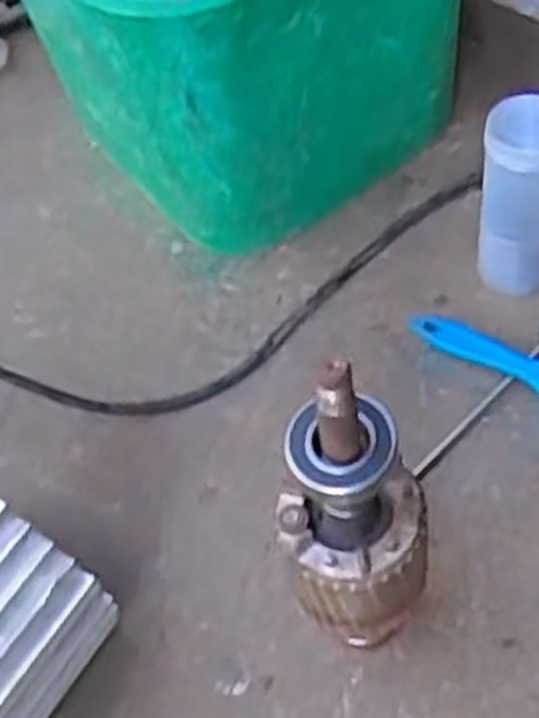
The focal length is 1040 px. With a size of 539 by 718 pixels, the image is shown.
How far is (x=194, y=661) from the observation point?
0.646 m

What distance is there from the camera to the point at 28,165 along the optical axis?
0.918m

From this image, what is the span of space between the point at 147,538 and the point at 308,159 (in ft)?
0.960

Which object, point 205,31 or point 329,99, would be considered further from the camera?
point 329,99

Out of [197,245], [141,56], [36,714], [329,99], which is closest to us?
[36,714]

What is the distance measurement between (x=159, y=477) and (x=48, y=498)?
0.246 feet

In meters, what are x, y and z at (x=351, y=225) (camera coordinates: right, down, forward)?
(0.065, -0.106, 0.814)

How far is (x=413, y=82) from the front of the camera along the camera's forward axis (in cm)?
79.7

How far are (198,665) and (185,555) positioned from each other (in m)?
0.069

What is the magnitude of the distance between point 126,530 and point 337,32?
0.360 metres

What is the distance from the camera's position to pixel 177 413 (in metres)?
0.741

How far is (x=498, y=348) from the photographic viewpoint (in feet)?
2.328

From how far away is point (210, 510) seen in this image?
70.3 centimetres

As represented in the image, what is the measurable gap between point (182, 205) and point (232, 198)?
0.180 feet

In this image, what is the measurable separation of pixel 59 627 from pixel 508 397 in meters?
0.328

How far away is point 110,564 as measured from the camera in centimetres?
67.8

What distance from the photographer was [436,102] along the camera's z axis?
2.746ft

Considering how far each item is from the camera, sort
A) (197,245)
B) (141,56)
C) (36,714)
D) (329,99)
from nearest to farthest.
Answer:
(36,714) < (141,56) < (329,99) < (197,245)

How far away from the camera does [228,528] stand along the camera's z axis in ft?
2.277

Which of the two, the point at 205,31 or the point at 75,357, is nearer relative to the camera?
the point at 205,31

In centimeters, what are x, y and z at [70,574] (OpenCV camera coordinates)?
(-10.4, 11.2, 57.3)

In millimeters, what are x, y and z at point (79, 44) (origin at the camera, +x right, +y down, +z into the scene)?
(-134, -223, 732)
